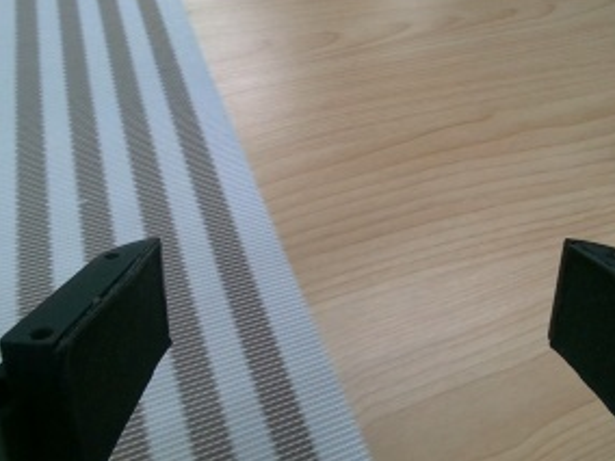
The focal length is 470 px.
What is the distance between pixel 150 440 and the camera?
5.37 inches

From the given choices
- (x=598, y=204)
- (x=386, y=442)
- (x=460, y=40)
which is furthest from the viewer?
(x=460, y=40)

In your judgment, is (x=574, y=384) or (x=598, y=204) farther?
(x=598, y=204)

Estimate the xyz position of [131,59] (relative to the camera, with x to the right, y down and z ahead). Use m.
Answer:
(-0.093, -0.091, 0.252)

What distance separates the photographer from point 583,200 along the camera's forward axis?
21.2 cm

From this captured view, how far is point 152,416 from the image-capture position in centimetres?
14.1

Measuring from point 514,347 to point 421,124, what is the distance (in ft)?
0.397

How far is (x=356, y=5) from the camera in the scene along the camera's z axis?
308mm

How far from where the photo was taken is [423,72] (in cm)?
26.5

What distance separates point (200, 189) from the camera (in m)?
0.199

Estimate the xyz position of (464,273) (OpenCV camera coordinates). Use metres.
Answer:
(0.061, 0.017, 0.182)

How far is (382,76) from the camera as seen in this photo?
26.0 centimetres

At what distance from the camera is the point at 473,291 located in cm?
17.7

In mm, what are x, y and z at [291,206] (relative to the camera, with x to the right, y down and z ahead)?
(-7, -10, 196)

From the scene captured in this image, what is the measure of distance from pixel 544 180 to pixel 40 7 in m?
0.294

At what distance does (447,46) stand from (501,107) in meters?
0.060

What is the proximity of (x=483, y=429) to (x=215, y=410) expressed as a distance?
0.084m

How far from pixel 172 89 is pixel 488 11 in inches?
8.72

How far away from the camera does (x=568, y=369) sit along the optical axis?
16.0cm

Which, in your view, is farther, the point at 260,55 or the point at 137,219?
the point at 260,55

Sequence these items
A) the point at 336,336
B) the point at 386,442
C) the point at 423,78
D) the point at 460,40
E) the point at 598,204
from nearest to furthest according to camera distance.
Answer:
the point at 386,442, the point at 336,336, the point at 598,204, the point at 423,78, the point at 460,40

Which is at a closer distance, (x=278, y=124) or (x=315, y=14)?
(x=278, y=124)

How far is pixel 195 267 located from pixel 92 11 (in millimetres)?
196
